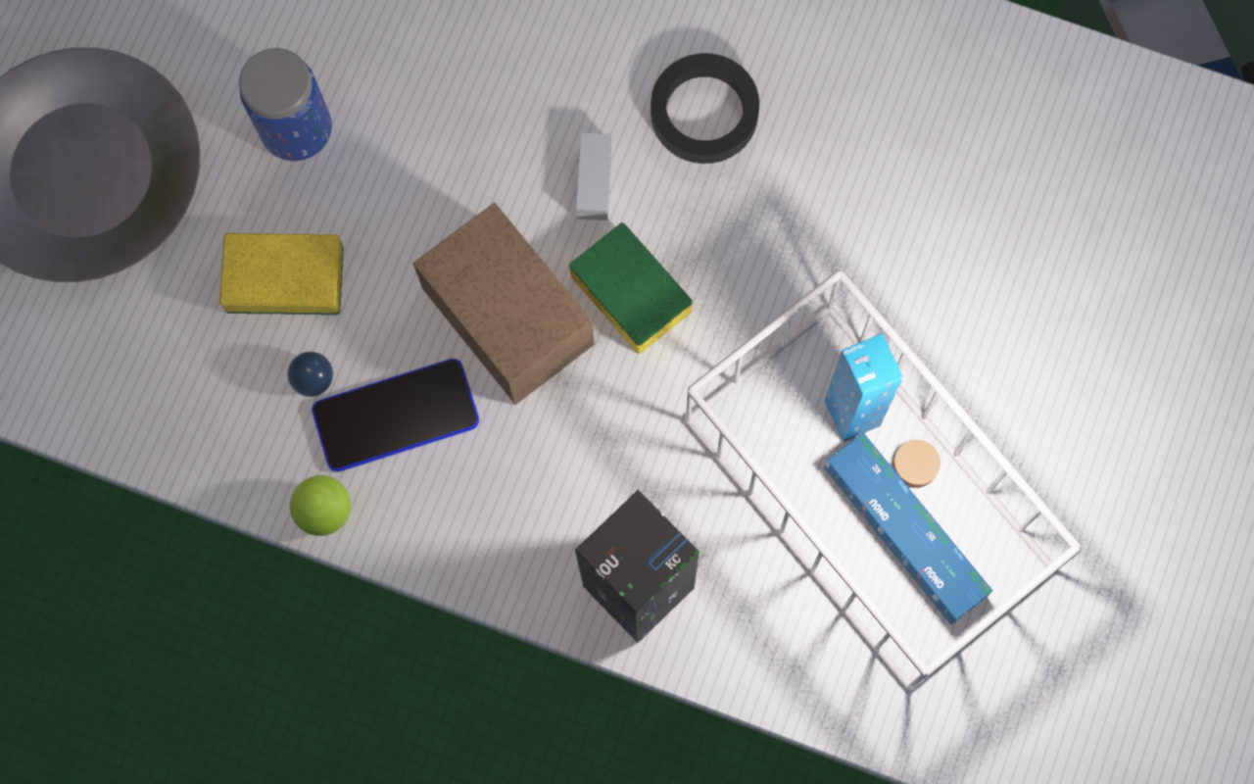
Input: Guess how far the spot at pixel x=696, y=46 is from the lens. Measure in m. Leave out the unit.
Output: 2.02
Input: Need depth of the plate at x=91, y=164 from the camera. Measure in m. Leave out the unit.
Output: 2.00
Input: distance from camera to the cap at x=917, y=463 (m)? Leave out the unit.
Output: 1.90
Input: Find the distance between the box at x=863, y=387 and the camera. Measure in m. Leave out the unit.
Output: 1.74
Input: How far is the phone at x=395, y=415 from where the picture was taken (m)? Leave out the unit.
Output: 1.93
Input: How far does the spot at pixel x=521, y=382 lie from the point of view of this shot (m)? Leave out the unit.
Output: 1.88
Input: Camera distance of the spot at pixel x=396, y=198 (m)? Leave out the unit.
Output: 1.99
